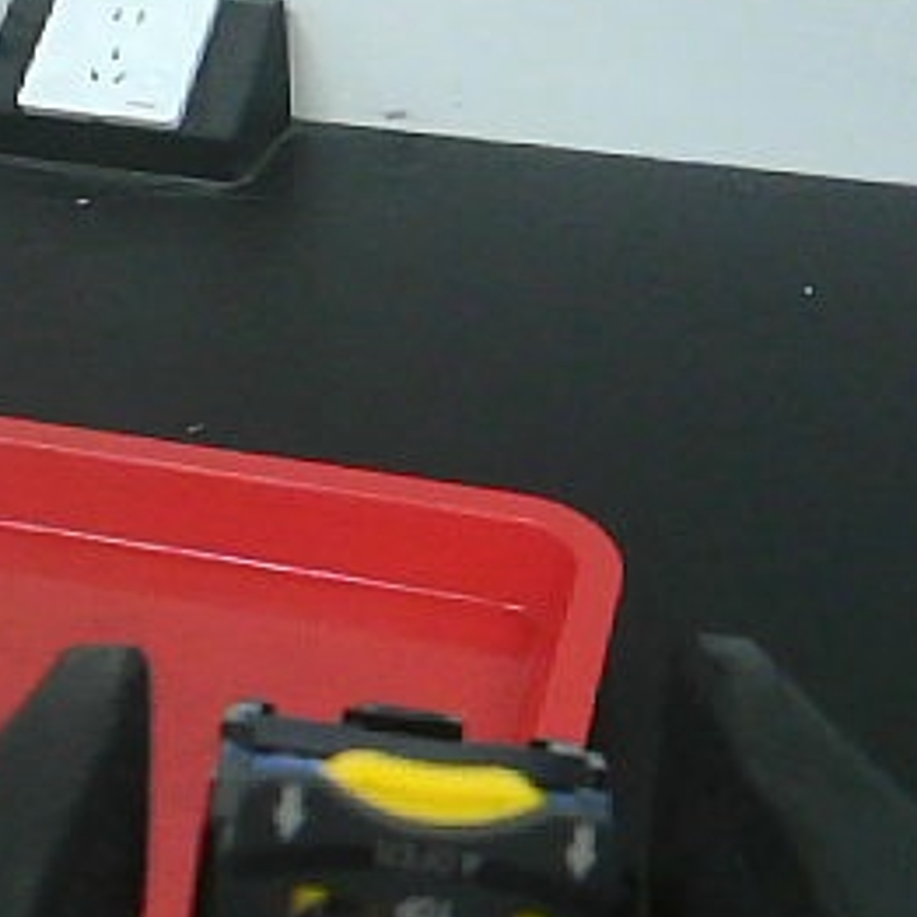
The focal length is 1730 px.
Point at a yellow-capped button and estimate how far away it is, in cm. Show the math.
Location: (449, 796)
Edges: (332, 779), (540, 803)
Size in the image = sqrt((540 - 332)^2 + (803 - 779)^2) = 209 px
Physical size: about 1.4 cm
Depth = focal length * physical size / size in the image = 1730 * 1.4 / 209 = 11.6 cm
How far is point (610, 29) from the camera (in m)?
0.87
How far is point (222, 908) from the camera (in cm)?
10.5
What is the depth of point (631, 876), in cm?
12.5
